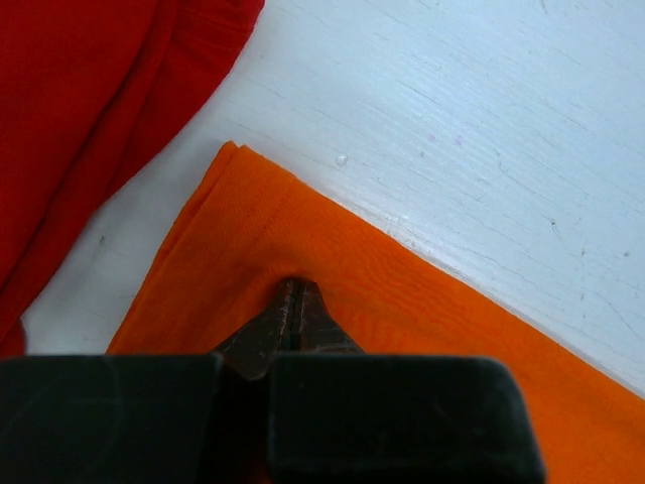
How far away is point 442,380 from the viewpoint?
0.109 feet

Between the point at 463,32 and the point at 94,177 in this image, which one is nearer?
the point at 94,177

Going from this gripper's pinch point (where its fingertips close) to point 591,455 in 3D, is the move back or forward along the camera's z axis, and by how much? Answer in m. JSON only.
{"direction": "forward", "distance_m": 0.022}

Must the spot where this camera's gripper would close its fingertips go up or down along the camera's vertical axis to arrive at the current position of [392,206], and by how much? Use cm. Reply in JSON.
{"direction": "up", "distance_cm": 3.2}

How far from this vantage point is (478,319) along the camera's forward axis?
0.520ft

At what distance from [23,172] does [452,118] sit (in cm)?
14.9

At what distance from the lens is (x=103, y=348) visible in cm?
14.8

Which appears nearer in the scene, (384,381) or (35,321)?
(384,381)

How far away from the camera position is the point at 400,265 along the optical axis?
15.4 cm

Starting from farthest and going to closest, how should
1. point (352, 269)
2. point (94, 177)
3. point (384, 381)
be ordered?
point (352, 269), point (94, 177), point (384, 381)

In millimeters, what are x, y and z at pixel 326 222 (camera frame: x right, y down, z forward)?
(4, -9, 149)

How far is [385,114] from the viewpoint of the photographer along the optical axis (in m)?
0.153

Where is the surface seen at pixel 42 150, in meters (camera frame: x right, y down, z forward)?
(-0.080, -0.028, 0.116)

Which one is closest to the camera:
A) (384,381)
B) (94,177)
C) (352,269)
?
(384,381)

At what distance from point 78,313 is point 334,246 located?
9.9 cm

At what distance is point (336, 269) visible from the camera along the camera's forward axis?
150mm

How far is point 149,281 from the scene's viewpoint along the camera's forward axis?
14.4 cm

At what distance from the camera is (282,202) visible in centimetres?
14.6

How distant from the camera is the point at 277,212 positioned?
0.146m

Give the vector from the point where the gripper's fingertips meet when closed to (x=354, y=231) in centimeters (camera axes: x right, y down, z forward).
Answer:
(2.0, -2.2, 0.1)

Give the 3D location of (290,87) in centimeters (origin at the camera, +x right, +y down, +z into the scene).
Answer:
(-0.9, -6.0, 14.8)

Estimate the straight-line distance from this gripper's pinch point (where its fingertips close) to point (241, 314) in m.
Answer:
0.024

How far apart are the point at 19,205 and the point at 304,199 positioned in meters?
0.090

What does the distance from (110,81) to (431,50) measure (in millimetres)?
116

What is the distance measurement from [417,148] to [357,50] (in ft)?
0.144

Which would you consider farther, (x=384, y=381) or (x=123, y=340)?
(x=123, y=340)

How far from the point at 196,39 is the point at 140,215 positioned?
64mm
